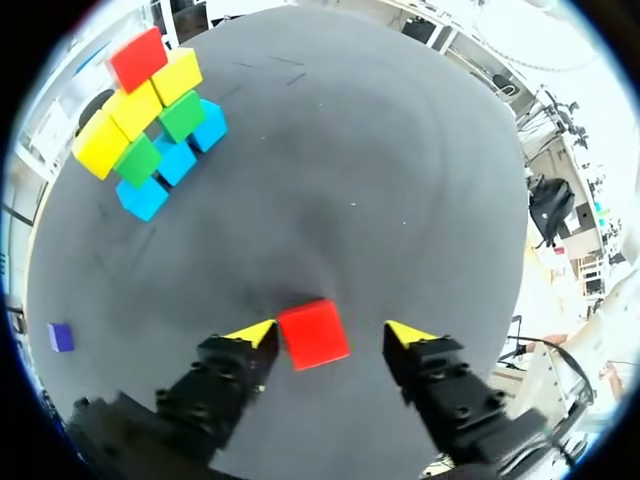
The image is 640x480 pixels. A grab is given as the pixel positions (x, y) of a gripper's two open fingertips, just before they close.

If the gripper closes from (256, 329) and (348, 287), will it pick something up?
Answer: Yes

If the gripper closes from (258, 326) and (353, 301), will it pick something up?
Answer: Yes

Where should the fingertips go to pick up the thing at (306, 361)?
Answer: [[270, 340], [351, 317]]

